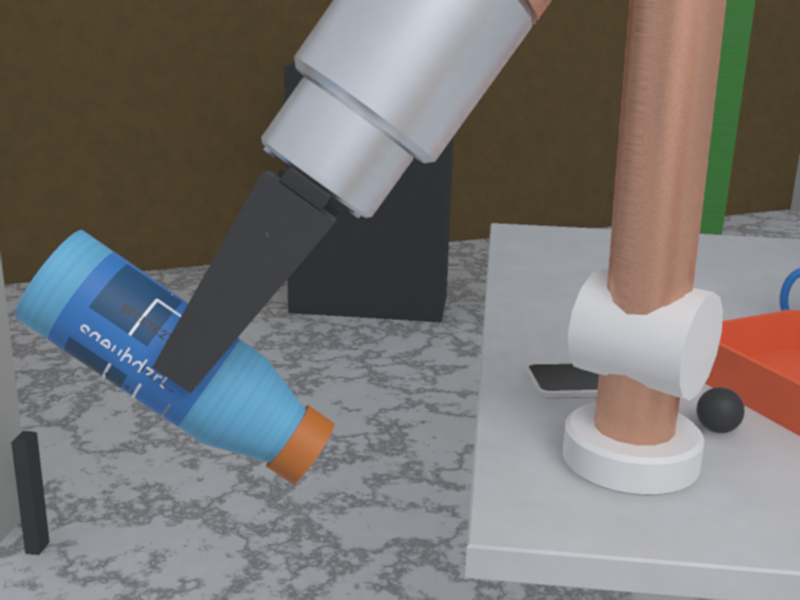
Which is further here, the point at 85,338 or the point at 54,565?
the point at 54,565

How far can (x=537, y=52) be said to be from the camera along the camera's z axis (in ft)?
14.412

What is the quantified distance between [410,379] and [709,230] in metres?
1.069

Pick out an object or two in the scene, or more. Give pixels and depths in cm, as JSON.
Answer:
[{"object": "ball", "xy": [720, 410], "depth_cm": 86.6}]

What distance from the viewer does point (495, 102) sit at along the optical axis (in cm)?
439.1

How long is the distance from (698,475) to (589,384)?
184 mm

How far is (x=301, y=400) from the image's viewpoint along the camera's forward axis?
9.423 feet

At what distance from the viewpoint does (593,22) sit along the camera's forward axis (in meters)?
4.456

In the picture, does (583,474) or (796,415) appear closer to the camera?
(583,474)

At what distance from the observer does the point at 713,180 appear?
7.722 ft

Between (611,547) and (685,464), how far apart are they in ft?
0.368

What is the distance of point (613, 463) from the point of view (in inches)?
30.49

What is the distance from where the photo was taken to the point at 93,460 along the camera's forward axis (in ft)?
8.211

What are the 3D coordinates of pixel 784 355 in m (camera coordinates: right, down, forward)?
(0.428, 0.062, 1.065)

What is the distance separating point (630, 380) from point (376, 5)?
0.507 meters

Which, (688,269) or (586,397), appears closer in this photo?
(688,269)

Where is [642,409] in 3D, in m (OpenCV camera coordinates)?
(0.197, 0.089, 0.778)

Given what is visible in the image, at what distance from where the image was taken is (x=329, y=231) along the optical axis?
344.5 cm
